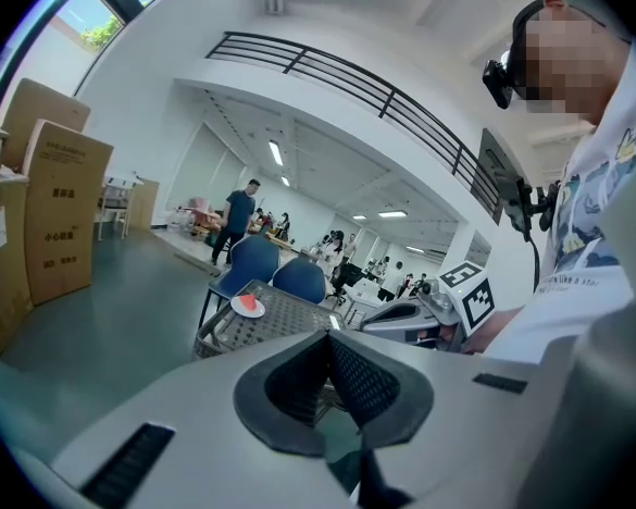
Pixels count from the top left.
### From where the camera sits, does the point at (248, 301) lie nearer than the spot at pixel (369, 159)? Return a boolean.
true

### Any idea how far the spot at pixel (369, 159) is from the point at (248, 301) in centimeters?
283

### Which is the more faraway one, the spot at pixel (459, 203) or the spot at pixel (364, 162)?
spot at pixel (364, 162)

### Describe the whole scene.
A wide fisheye view shows a bright, white-walled room with a dark-railed balcony above and several people in the background. Dark gripper jaws are in the foreground, with blue chairs and a white plate holding something red beyond them. Tall cardboard boxes stand on the left, and a person with a blurred face and a head-mounted device is on the right.

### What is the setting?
A large indoor workspace

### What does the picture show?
A fisheye view past a gripper's dark jaws into a busy white room with blue chairs, cardboard boxes and several people.

